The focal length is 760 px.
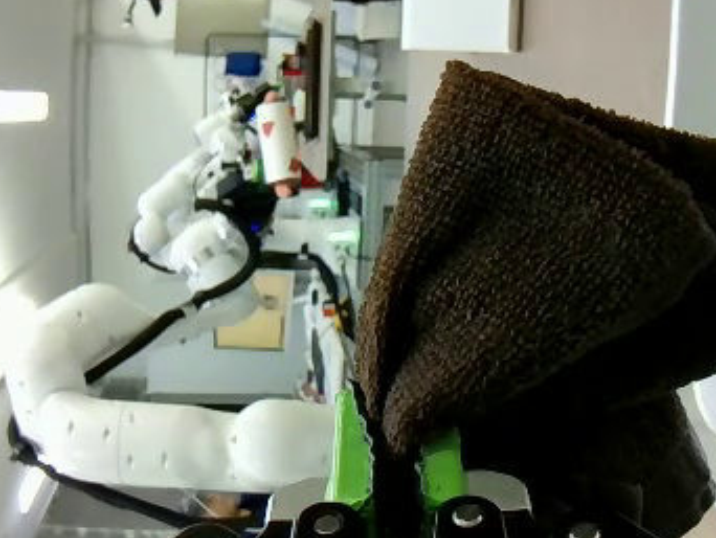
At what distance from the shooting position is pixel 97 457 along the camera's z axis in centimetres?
91.4

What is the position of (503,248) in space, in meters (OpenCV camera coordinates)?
(0.022, -0.003, 0.116)

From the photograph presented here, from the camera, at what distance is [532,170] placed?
11.3cm

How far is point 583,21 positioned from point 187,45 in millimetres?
5431

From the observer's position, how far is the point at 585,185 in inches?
4.32

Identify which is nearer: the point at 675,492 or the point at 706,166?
the point at 706,166

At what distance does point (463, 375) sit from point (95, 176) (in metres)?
5.86

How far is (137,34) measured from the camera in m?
5.45

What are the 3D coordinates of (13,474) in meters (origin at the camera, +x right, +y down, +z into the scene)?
(-2.035, 1.246, 4.134)

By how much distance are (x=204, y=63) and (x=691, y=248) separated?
18.990 ft

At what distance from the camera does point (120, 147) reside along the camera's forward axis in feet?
18.26

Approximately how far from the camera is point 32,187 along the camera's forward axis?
4512mm

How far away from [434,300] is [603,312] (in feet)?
0.09

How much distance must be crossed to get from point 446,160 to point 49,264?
518.8 centimetres

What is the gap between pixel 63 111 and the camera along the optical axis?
5.05 meters

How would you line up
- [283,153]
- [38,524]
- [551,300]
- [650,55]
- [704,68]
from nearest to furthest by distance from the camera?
1. [551,300]
2. [704,68]
3. [650,55]
4. [283,153]
5. [38,524]

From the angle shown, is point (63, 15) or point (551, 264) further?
point (63, 15)

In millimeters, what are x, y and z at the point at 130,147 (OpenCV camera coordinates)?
(-1724, -901, 5577)

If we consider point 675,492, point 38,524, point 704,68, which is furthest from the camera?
point 38,524

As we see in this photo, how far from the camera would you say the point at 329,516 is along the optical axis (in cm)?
10.3

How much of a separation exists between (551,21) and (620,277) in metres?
0.51

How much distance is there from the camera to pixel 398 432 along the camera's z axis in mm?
121

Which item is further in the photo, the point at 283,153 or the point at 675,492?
the point at 283,153
